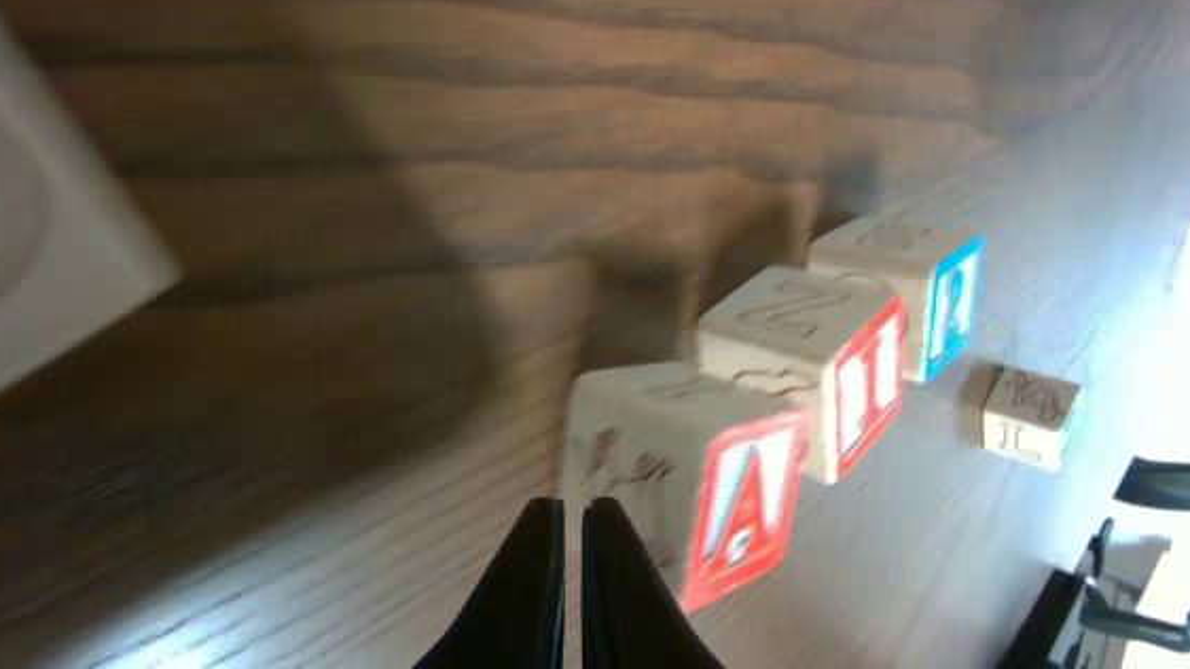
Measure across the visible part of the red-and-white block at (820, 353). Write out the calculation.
True size ≈ 4.1 cm
Edge pixels: (748, 282), (890, 422)
Size in pixels = √((890 - 748)² + (422 - 282)²) = 199 px
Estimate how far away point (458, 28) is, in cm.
9.3
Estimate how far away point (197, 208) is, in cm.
7.6
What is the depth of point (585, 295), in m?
0.120
